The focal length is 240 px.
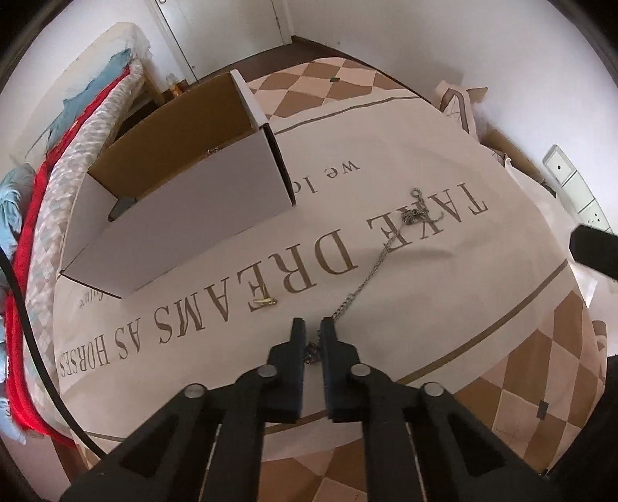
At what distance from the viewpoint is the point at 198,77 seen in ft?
4.387

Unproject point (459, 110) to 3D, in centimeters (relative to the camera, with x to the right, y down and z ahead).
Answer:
(36.9, -37.9, 41.2)

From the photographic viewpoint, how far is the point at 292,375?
82mm

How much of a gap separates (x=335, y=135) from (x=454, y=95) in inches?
18.31

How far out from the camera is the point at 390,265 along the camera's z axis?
138 mm

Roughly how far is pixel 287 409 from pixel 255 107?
0.467ft

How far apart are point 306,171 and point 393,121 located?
0.104m

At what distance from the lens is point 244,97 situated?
117mm

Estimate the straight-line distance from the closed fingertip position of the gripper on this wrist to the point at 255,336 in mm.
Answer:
35

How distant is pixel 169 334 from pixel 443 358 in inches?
7.12

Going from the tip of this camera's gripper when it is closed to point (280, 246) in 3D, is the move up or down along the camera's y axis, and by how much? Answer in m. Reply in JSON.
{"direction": "up", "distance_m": 0.045}

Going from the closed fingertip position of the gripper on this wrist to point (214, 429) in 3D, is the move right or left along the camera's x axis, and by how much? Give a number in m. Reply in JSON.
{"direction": "left", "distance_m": 0.033}

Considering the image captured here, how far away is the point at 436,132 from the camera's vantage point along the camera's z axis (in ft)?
0.574

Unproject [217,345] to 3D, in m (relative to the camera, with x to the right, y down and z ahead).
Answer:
(-0.059, 0.053, 0.137)

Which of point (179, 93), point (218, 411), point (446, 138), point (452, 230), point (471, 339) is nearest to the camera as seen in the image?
point (218, 411)

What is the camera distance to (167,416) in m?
0.052

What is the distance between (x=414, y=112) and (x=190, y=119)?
21.8 centimetres

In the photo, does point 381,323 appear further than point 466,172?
No

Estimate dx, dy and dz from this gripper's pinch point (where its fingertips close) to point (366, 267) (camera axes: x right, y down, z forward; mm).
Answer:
(34, -32, 10)

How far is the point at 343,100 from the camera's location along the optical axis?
0.207 m

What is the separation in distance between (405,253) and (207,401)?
131 millimetres

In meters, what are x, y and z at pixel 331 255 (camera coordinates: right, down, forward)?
(0.013, -0.005, 0.146)

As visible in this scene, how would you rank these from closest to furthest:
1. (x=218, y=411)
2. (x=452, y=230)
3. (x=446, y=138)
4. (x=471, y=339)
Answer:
(x=218, y=411), (x=471, y=339), (x=452, y=230), (x=446, y=138)

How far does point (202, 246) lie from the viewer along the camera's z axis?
0.157 meters

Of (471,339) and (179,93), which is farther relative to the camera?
(179,93)

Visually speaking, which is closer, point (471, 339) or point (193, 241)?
point (471, 339)

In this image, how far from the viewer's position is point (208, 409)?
0.063m
